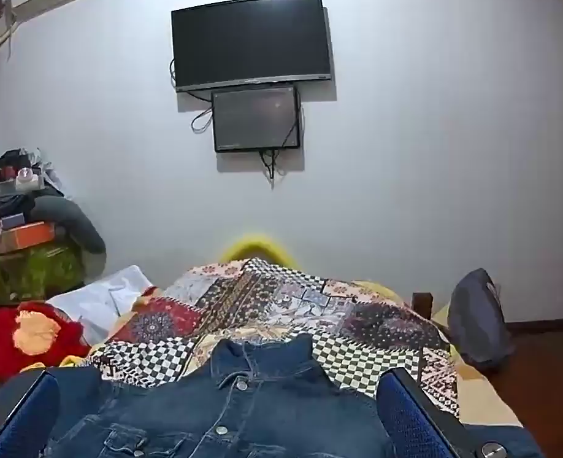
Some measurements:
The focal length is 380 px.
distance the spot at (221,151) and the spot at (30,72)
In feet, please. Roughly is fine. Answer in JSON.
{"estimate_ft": 4}
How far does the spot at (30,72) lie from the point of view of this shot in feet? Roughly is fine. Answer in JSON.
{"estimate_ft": 6}
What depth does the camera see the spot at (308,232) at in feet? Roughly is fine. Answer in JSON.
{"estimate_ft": 6}
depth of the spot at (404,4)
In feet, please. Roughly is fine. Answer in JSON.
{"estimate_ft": 5}
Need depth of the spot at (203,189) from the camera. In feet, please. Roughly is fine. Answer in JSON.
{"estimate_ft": 6}
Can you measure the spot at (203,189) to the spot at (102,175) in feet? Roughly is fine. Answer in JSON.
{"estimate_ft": 2}
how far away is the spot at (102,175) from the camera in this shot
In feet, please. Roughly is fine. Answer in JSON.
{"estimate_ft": 6}
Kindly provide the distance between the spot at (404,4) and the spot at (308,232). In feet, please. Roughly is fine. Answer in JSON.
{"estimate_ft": 4}
